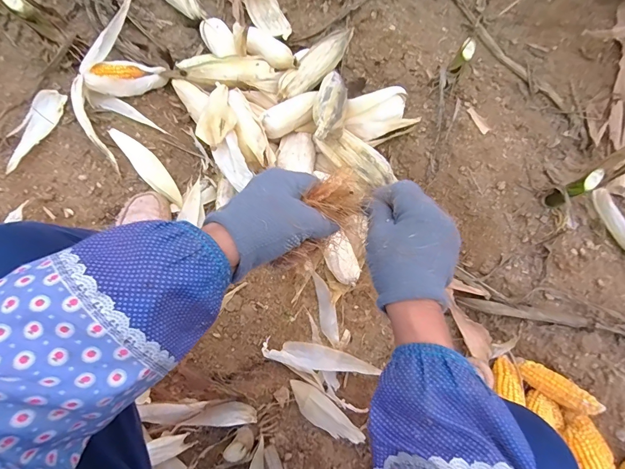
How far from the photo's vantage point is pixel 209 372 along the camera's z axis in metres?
0.620

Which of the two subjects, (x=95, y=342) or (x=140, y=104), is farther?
(x=140, y=104)

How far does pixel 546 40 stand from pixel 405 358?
1018mm

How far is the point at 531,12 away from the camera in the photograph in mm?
924

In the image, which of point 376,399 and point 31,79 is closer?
point 376,399

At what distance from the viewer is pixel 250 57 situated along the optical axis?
2.638ft

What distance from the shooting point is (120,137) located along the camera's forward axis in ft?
2.430

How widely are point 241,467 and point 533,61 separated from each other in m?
1.115

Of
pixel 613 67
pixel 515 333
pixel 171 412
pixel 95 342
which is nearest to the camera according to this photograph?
pixel 95 342

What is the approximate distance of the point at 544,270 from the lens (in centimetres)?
68.4

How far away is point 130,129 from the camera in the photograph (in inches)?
29.97

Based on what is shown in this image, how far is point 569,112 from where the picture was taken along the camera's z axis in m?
0.869

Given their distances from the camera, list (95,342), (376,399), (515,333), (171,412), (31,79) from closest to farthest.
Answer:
1. (95,342)
2. (376,399)
3. (171,412)
4. (515,333)
5. (31,79)

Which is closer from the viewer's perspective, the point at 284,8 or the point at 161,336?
the point at 161,336

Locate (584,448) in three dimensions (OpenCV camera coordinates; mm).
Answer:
(429, 338, 562)

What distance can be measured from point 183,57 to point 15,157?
421 millimetres

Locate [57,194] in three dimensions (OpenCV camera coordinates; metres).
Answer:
(-0.510, -0.081, 0.713)

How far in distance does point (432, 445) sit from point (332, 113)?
1.854ft

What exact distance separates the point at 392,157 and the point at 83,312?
0.686 m

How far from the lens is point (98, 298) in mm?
208

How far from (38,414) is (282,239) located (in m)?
0.172

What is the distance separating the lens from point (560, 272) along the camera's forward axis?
26.77 inches

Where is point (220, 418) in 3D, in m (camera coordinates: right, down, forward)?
(-0.152, 0.305, 0.590)
